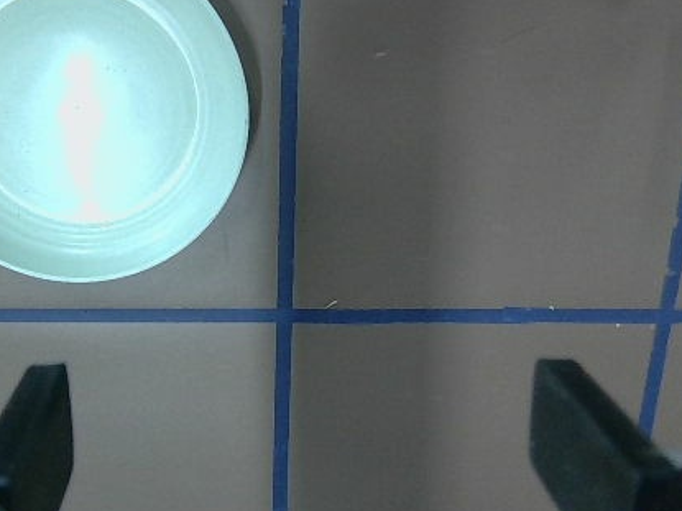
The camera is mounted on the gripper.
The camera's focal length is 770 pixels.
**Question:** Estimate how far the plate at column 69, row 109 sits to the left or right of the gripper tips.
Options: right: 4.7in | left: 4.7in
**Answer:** left: 4.7in

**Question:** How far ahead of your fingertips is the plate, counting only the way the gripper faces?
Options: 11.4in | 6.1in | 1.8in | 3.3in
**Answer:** 11.4in

